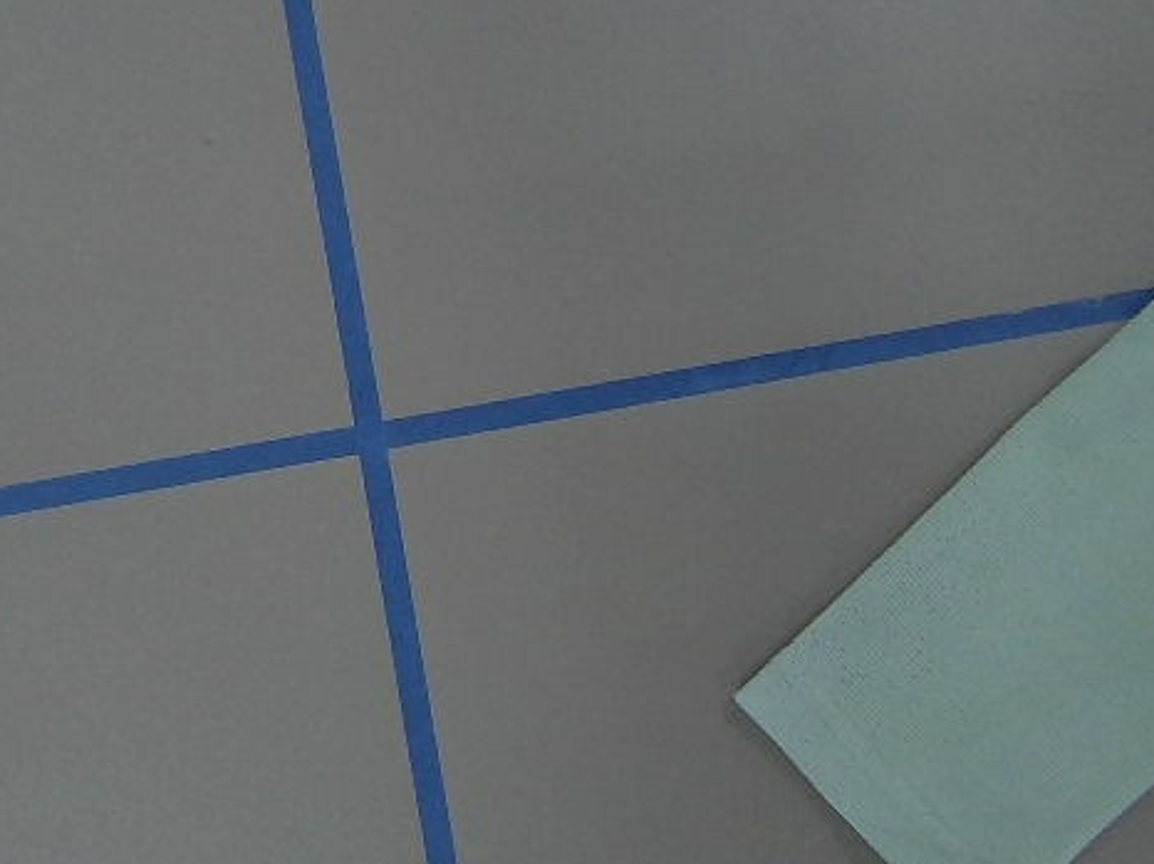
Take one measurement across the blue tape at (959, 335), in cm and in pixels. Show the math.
Real size ~ 27.7 cm
Edge pixels: (390, 434), (1147, 302)
Size in pixels = sqrt((1147 - 390)**2 + (434 - 302)**2) = 768 px
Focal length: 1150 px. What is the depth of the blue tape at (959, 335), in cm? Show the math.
Distance from the camera = focal length * real size / size in pixels = 1150 * 27.7 / 768 = 41.5 cm
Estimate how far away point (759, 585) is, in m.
0.404
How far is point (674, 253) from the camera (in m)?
0.411
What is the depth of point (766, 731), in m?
0.399
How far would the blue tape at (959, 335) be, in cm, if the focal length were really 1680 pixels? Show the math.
Distance from the camera = focal length * real size / size in pixels = 1680 * 27.7 / 768 = 60.6 cm
